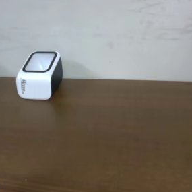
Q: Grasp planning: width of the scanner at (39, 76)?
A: 11.7 centimetres
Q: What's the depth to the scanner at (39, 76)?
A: 51.9 centimetres
